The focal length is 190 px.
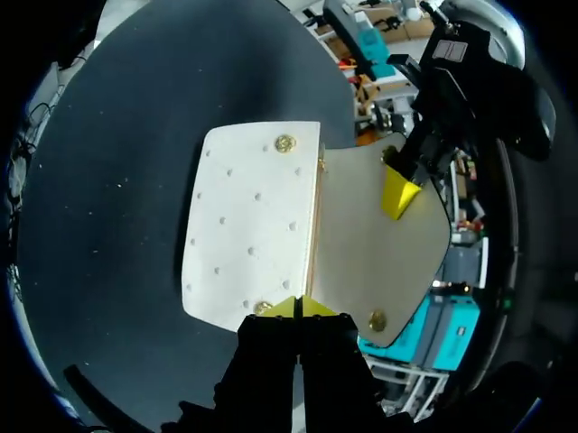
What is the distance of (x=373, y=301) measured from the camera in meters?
0.147

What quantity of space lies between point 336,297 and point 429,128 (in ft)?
0.549

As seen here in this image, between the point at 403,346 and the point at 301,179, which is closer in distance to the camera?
the point at 301,179

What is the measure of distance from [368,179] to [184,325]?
278 millimetres

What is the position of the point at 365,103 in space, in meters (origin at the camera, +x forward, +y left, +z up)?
(2.634, -1.126, 2.053)

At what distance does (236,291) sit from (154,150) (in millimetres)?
183

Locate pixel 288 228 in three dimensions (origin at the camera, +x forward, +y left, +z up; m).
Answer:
(0.156, 0.008, -0.004)

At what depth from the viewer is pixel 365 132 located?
2110 millimetres

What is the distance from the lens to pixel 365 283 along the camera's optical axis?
15.7 centimetres

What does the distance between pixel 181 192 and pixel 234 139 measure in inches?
3.60

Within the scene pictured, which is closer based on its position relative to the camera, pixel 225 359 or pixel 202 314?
pixel 202 314

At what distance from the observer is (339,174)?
0.190 meters

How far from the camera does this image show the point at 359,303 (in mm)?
158

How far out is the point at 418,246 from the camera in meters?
0.121

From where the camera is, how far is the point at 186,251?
0.175 meters

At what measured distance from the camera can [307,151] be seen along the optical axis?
0.522 feet

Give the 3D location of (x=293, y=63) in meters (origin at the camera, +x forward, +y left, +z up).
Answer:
(0.335, 0.012, 0.381)

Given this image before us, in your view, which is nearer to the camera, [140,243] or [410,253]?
[410,253]

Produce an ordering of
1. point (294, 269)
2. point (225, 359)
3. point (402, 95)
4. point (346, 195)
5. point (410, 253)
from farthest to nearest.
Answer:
point (402, 95) → point (225, 359) → point (346, 195) → point (294, 269) → point (410, 253)

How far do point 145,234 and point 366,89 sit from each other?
371.5 cm

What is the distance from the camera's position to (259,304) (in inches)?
6.03

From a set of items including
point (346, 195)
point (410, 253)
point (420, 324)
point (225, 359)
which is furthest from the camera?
point (420, 324)

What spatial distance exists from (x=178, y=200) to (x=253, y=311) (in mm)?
152
